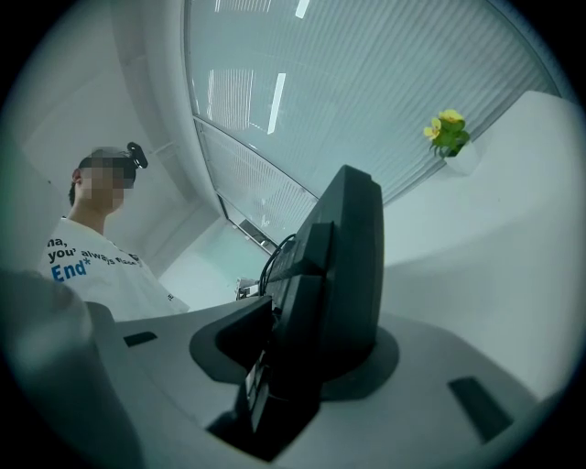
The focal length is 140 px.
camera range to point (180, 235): 2189 mm
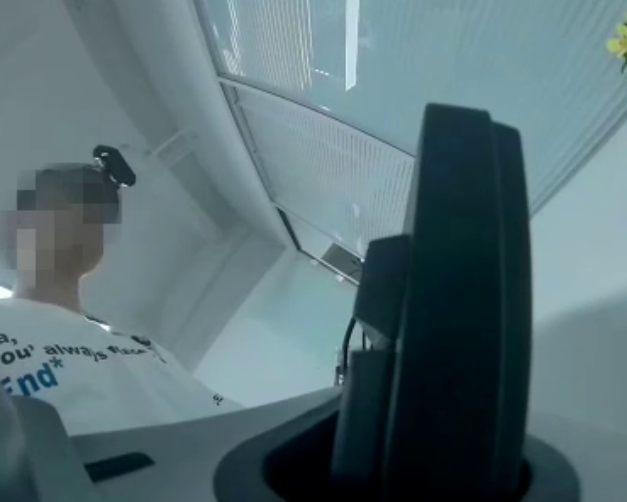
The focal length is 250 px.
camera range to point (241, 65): 1003 mm
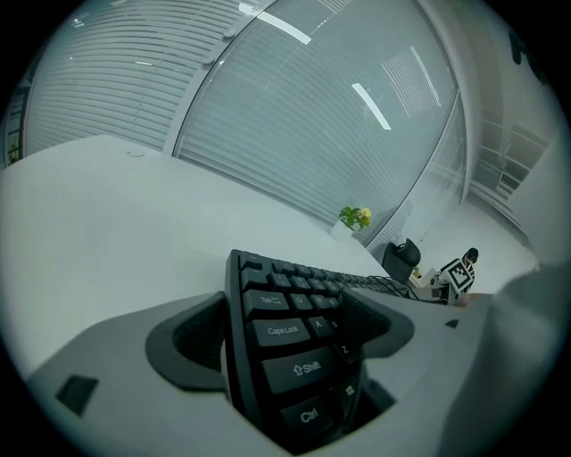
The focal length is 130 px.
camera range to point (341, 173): 482 mm
